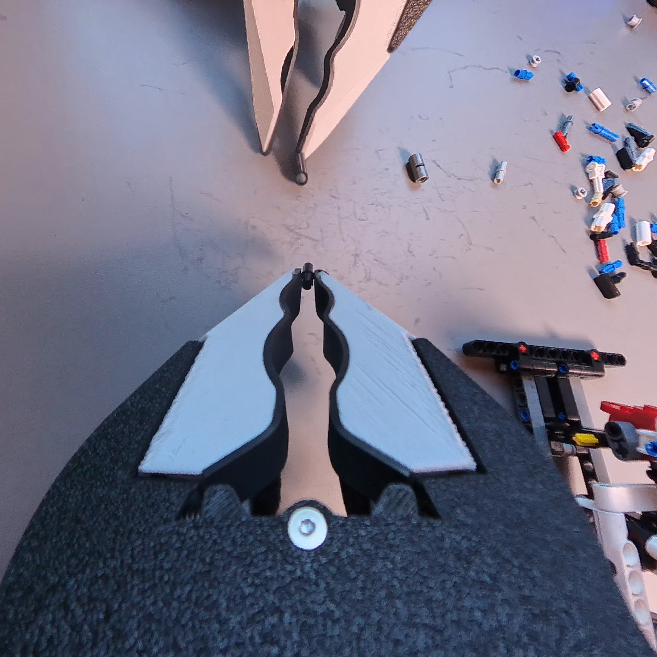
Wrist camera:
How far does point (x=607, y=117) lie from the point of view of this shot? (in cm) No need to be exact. 28cm
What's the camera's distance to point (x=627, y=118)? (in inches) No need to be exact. 11in
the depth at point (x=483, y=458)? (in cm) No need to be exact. 7cm
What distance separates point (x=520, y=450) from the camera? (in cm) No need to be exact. 7cm
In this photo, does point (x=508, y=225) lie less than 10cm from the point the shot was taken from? no
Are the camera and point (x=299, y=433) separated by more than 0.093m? yes
